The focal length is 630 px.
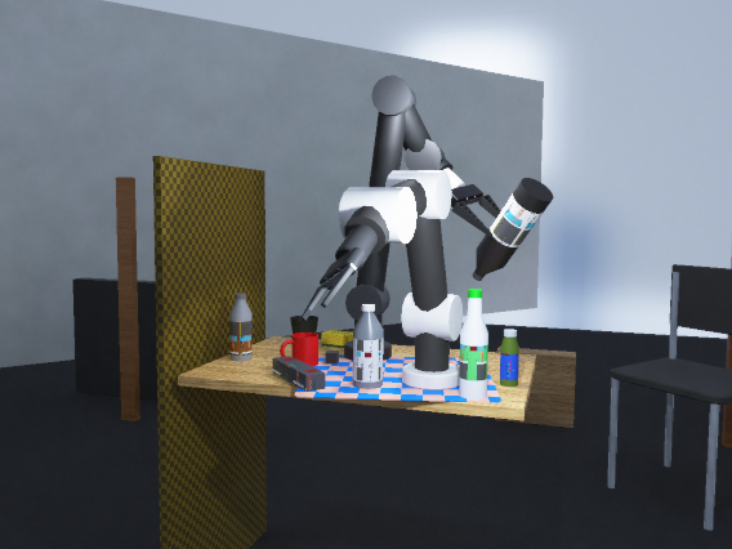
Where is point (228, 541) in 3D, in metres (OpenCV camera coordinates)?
(-0.402, 0.784, 1.859)

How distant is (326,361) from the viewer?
1.633 metres

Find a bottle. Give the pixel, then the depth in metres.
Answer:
[473, 351], 1.320 metres

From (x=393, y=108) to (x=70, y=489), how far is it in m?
1.893

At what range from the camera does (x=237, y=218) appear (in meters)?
1.830

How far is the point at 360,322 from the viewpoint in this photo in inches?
55.52

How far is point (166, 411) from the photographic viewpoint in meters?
1.544

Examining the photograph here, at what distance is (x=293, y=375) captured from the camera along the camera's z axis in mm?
1438

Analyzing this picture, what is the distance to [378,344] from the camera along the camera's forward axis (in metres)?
1.405

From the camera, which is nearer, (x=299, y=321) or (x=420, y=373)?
(x=420, y=373)

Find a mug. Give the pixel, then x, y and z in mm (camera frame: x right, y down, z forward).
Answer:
(303, 348), at (-158, 188, 1592)

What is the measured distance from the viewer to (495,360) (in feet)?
5.567

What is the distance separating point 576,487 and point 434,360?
135.1 cm

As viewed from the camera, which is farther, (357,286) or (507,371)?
(357,286)

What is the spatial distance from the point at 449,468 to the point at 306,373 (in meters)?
1.415

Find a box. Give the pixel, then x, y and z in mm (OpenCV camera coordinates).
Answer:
[299, 373], at (-148, 220, 1407)

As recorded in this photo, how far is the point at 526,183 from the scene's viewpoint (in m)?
1.501

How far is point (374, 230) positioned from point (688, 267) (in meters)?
1.900

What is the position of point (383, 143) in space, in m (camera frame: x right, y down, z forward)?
(0.045, -0.340, 1.618)

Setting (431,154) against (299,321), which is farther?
(299,321)
